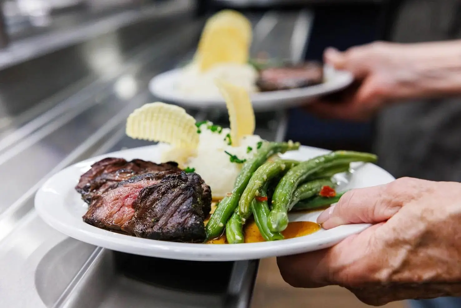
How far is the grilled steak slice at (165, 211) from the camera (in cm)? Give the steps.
Edges: (132, 205), (211, 204)
True size: about 4.8 cm
Size in the image = sqrt((211 - 132)^2 + (205 - 204)^2) = 79 px
Focal length: about 630 px
Depth = focal length * true size / size in the image = 630 * 4.8 / 79 = 38.3 cm
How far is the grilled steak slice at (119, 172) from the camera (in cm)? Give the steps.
Edges: (82, 197), (177, 163)
True size: about 7.0 cm
Size in the image = sqrt((177 - 82)^2 + (197 - 163)^2) = 101 px
Depth = focal length * true size / size in the image = 630 * 7.0 / 101 = 43.7 cm
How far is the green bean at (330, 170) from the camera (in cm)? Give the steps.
Edges: (307, 177), (348, 170)
True size: about 3.2 cm
Size in the image = sqrt((348 - 307)^2 + (177 - 170)^2) = 42 px
Depth = focal length * true size / size in the image = 630 * 3.2 / 42 = 48.0 cm
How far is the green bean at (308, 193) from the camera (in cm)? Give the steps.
Edges: (288, 207), (333, 184)
True size: about 3.6 cm
Size in the image = sqrt((333 - 288)^2 + (207 - 184)^2) = 51 px
Depth = focal length * true size / size in the image = 630 * 3.6 / 51 = 44.5 cm
